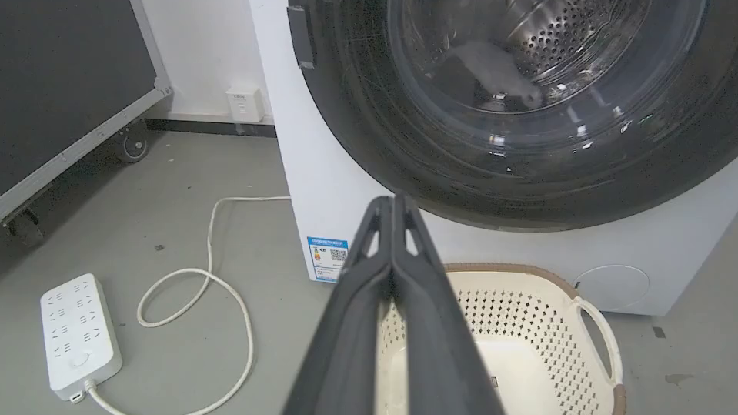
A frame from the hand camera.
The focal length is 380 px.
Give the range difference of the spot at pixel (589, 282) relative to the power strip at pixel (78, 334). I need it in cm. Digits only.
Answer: -9.4
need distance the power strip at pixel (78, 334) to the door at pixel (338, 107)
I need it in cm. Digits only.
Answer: 62.1
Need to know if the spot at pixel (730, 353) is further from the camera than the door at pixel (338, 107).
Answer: Yes
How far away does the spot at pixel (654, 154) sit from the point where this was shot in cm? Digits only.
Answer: 38.7
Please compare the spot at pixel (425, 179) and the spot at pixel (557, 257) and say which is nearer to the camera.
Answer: spot at pixel (425, 179)
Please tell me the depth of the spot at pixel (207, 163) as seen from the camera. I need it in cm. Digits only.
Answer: 111.7
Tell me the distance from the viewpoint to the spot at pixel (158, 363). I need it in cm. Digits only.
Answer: 64.7
